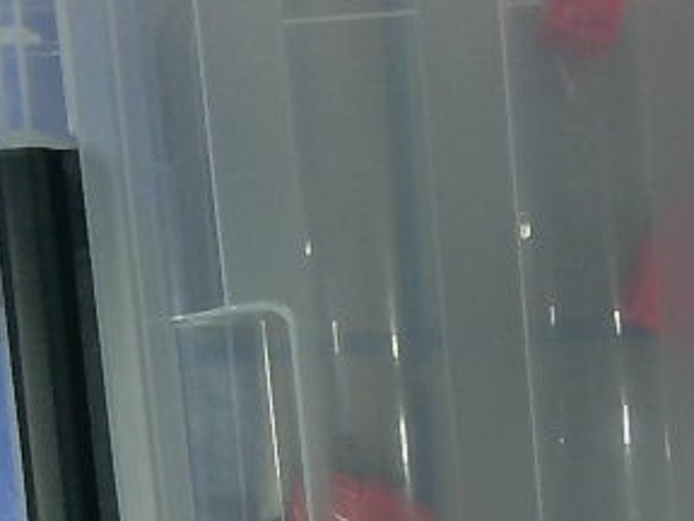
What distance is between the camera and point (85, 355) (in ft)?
0.94

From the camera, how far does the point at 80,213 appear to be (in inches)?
11.39

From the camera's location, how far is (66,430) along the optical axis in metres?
0.28

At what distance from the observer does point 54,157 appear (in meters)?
0.29

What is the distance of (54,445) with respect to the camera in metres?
0.28

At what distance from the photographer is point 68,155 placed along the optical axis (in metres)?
0.29
